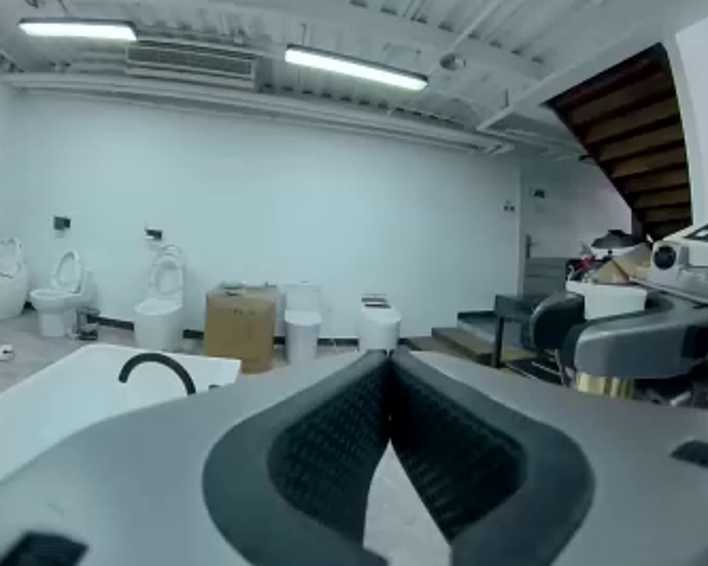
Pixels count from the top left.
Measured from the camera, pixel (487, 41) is 2.0 m away.
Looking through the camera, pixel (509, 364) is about 2.3 m away.
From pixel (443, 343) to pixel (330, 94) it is 3.2 m.
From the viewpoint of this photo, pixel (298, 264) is 3.6 m away.
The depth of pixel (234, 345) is 2.8 m.
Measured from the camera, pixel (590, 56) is 1.6 m away.
